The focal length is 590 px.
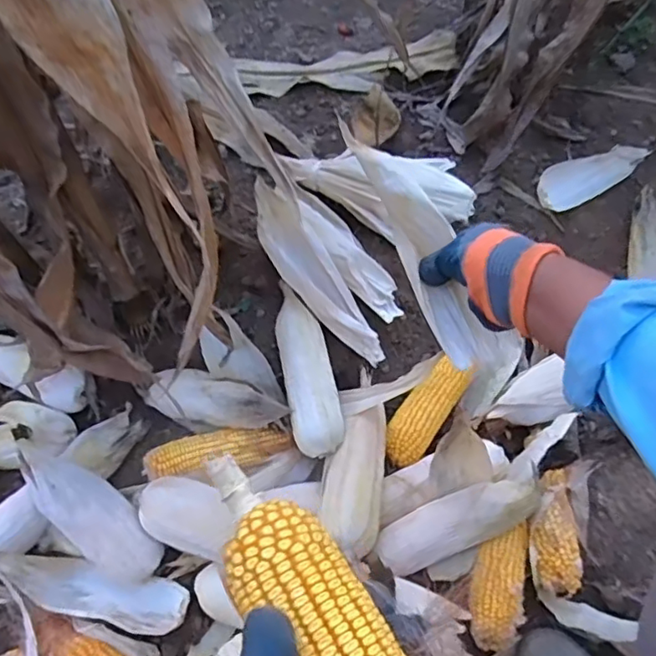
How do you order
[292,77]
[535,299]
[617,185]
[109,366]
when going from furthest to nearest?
[292,77] → [617,185] → [109,366] → [535,299]

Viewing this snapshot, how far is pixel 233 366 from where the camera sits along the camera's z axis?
29.23 inches

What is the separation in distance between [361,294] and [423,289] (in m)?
0.250

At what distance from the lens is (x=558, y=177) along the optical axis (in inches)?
32.79

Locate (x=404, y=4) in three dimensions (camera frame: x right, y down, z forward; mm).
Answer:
(138, -582, 1063)

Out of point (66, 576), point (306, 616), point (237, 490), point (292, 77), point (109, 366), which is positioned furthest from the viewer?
point (292, 77)

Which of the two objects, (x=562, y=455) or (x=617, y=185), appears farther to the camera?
(x=617, y=185)

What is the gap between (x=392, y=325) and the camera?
78.2 centimetres

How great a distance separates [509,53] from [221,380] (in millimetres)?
545

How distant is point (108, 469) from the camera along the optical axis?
27.03 inches

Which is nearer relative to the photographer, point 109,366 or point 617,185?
point 109,366

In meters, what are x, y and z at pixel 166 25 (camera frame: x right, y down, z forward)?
(-0.105, -0.196, 0.383)

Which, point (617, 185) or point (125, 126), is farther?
point (617, 185)

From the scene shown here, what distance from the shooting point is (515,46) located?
2.423 ft

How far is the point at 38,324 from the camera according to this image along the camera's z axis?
0.506 meters

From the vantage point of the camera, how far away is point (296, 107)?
3.136 ft

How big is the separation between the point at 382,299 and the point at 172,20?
44.7 centimetres

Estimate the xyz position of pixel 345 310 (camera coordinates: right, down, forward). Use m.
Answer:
(0.022, -0.023, 0.756)

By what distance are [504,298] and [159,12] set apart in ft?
0.980

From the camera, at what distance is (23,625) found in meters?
0.609

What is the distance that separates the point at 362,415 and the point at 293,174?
35.2cm

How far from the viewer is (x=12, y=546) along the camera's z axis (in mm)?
620

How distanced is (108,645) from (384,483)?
0.336 metres
